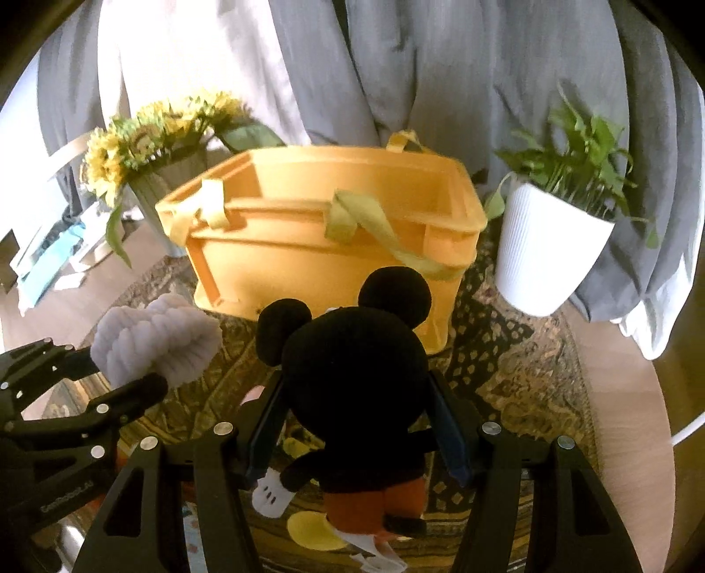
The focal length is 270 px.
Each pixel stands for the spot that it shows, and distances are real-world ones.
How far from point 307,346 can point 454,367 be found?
7.26 inches

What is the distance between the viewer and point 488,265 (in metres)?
0.355

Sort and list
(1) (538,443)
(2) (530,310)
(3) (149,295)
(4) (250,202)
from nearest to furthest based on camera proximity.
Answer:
(1) (538,443) < (4) (250,202) < (2) (530,310) < (3) (149,295)

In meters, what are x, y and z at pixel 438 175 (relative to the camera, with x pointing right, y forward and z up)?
(0.097, 0.287, 0.151)

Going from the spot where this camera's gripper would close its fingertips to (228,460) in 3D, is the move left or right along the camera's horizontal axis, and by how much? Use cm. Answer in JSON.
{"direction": "left", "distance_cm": 3.9}

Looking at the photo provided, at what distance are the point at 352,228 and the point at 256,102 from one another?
1.223 feet

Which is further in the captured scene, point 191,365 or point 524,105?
point 524,105

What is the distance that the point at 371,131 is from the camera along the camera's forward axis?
1.158 ft

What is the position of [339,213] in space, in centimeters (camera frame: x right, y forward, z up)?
(-1.0, 16.2, 5.5)

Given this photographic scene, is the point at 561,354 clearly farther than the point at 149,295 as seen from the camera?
No

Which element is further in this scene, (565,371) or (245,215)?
(565,371)

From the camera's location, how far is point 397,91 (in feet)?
0.981

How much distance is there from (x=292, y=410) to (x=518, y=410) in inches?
8.41

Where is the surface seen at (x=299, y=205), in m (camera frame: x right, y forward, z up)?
(-0.038, 0.171, 0.065)

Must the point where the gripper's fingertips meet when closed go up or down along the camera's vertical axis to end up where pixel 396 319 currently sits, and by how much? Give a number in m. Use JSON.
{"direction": "up", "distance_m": 0.030}

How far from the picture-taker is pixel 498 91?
0.285m

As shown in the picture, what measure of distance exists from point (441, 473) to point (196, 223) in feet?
0.947

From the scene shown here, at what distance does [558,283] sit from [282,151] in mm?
382

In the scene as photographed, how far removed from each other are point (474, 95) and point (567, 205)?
190mm

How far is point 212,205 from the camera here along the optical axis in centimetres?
17.8

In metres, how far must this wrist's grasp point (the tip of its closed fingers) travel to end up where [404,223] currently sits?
0.094

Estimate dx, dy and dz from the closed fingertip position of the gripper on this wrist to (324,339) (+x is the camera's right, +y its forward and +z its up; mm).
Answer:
(-14, -24, 22)

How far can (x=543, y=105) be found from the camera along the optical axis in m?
0.227

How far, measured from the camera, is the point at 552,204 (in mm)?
196

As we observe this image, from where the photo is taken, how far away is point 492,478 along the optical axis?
2.07 inches

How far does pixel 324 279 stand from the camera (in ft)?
0.751

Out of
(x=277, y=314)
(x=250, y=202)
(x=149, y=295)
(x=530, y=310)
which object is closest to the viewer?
(x=277, y=314)
